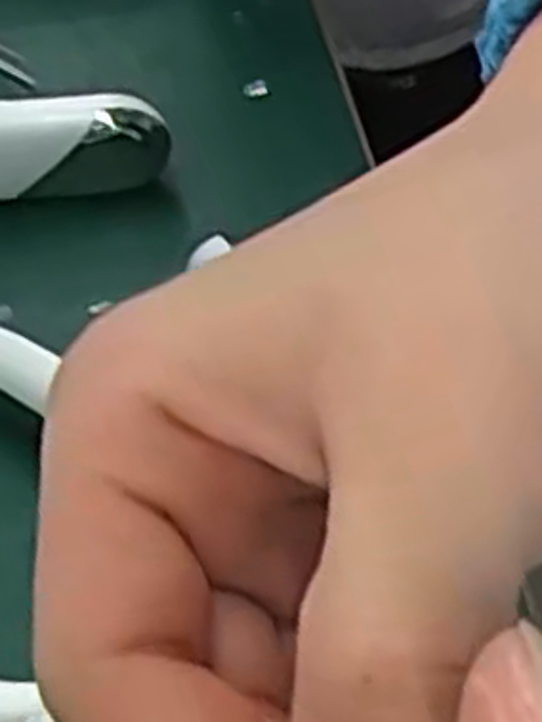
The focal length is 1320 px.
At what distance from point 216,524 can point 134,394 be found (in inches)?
0.76

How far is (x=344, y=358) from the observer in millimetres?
151

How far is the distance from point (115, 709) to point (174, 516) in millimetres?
24

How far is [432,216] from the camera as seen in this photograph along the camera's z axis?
15.7 cm

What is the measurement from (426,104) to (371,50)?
79 millimetres

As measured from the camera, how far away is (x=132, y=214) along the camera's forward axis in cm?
63.9

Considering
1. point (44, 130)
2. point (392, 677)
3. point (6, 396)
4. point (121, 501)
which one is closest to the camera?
point (392, 677)

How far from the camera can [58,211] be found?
0.632 meters

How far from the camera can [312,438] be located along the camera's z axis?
0.513 ft

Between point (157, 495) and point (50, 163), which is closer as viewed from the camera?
point (157, 495)

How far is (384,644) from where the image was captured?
0.420 feet

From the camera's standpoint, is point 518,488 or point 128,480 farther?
point 128,480

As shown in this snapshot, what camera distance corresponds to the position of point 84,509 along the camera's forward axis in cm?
15.5

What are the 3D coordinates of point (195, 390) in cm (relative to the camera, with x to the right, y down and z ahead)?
(-0.9, 0.4, 15.9)

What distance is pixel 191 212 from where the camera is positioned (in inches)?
25.48

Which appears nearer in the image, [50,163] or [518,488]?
[518,488]

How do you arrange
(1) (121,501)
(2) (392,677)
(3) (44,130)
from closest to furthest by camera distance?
1. (2) (392,677)
2. (1) (121,501)
3. (3) (44,130)

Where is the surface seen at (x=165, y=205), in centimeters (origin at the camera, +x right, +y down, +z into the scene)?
(-5.1, -7.5, 64.2)

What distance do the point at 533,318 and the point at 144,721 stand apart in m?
0.061

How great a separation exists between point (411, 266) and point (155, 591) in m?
0.048

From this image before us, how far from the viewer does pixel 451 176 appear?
0.161 meters

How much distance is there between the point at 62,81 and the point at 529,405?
0.585 meters

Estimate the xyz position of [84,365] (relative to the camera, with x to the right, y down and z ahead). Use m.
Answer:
(-0.023, 0.001, 0.162)
